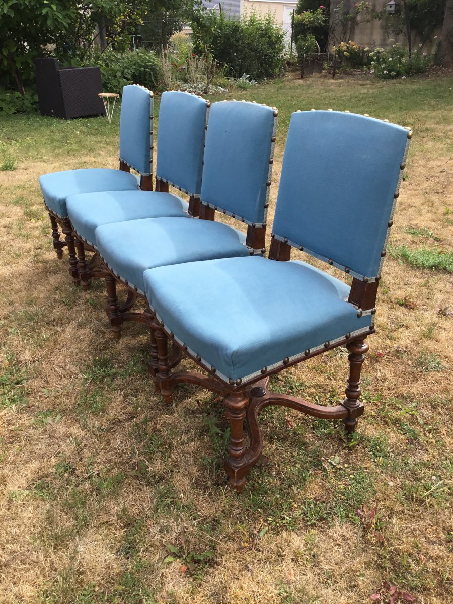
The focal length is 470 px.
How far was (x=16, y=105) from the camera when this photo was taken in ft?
25.7

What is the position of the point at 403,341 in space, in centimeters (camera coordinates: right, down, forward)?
(83, 18, 219)

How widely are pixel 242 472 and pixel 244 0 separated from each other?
81.5ft

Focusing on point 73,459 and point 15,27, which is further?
point 15,27

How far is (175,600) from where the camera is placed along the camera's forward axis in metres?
1.19

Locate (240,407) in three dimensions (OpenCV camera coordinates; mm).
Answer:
(39, 302, 1337)

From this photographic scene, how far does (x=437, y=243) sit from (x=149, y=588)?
278 cm

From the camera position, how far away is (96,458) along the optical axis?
160cm

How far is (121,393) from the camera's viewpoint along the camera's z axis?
190 cm

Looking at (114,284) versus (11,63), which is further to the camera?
(11,63)

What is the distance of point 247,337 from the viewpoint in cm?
125

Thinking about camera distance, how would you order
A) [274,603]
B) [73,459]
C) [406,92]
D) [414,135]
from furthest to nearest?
[406,92] → [414,135] → [73,459] → [274,603]

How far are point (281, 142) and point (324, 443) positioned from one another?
501cm

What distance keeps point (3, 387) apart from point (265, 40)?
42.1ft

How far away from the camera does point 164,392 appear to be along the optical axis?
5.93ft

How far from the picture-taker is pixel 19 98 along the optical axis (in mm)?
7879

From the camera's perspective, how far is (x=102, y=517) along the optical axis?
1391 millimetres

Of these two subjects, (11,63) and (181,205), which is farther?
(11,63)

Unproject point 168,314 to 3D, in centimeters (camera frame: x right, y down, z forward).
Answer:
(-18, 4, 147)

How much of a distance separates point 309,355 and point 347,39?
605 inches

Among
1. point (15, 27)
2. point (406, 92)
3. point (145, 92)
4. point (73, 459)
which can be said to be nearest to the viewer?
point (73, 459)

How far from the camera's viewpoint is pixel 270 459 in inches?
62.8

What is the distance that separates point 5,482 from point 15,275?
1630 millimetres
